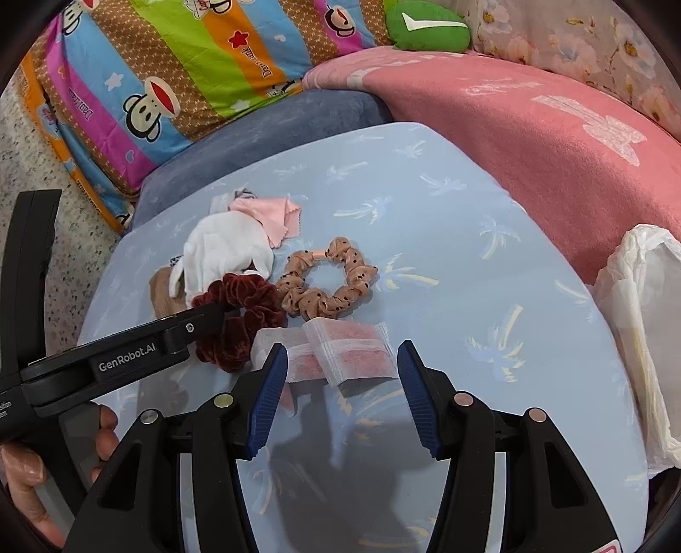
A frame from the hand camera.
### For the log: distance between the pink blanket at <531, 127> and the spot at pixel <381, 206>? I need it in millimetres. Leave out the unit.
280

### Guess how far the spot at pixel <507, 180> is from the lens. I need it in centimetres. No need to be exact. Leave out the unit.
36

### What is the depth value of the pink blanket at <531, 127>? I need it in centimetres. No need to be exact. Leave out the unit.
25

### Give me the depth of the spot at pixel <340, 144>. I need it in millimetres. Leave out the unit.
356

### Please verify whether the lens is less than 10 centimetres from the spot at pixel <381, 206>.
nope

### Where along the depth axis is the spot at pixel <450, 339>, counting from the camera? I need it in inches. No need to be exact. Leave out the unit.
6

